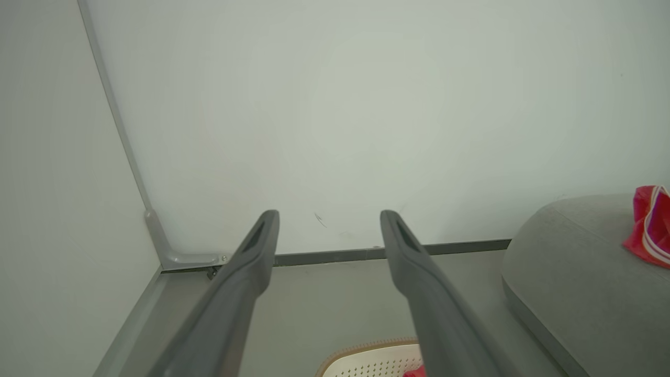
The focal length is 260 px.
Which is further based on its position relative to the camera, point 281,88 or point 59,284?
point 281,88

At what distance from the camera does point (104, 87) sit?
61.2 cm

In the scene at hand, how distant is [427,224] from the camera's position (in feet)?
2.918

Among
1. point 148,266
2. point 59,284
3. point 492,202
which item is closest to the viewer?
point 59,284

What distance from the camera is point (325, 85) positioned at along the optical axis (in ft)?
2.182

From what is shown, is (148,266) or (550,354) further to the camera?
(148,266)

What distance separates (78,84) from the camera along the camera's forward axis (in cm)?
53.5

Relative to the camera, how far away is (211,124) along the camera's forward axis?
0.684 metres

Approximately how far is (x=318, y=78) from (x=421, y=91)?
0.281 meters

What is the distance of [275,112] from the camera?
0.685 m

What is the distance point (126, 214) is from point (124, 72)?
36.5cm

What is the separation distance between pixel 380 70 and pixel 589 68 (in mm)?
610

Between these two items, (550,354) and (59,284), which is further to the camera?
(550,354)

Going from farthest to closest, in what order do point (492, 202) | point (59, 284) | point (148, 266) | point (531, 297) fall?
point (492, 202) → point (148, 266) → point (531, 297) → point (59, 284)

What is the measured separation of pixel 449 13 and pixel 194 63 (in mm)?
640

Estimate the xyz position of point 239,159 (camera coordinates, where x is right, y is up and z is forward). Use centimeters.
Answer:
(-27.2, 11.6, 73.0)

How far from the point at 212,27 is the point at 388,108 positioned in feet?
1.574

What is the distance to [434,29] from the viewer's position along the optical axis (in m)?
0.620

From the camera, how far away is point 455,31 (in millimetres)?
624

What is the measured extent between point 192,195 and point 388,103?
0.631 meters

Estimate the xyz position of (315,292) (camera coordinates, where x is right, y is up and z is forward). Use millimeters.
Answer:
(-58, -290, 788)

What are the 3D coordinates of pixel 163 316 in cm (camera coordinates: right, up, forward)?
(-48.2, -33.0, 69.8)

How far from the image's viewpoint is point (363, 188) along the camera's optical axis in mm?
804
